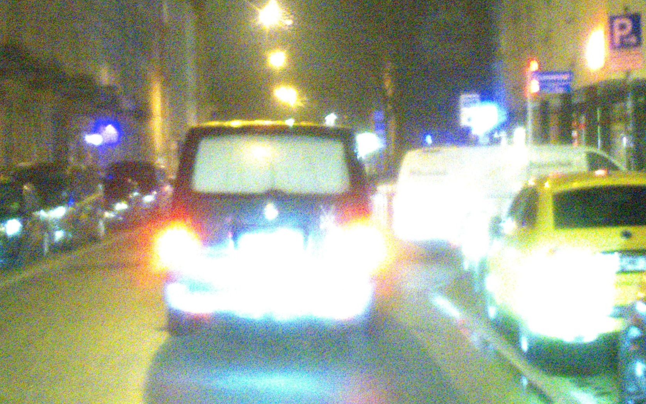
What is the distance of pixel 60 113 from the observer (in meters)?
48.9

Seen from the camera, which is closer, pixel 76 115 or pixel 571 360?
pixel 571 360

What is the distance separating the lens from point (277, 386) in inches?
367

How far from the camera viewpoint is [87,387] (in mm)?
9307

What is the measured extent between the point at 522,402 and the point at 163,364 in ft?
9.61

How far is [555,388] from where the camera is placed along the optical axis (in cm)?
984

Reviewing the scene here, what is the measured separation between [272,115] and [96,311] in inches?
181

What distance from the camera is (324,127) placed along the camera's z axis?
434 inches

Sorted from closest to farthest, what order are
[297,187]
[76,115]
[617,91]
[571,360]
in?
1. [571,360]
2. [297,187]
3. [617,91]
4. [76,115]

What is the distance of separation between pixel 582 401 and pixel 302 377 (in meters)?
2.16

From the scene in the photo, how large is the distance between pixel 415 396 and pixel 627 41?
24.0 ft

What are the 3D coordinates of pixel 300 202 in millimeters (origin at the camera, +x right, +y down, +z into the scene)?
(-182, 8, 10973)

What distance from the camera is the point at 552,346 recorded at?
10.3 m

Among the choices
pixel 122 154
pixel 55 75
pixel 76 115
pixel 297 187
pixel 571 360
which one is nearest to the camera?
pixel 571 360

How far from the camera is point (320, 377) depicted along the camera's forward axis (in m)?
10.5

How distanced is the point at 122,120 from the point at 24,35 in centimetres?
2236

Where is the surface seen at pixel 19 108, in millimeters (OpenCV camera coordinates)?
(-9845, -3023, 42965)

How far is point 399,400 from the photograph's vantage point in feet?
29.8

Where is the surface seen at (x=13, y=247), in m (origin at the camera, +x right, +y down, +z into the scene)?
(-5.24, 0.75, 22.45)

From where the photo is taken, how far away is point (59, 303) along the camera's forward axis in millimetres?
15862

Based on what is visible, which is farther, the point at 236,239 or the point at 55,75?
the point at 55,75

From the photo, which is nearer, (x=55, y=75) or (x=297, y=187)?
(x=297, y=187)

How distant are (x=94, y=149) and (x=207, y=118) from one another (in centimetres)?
4677
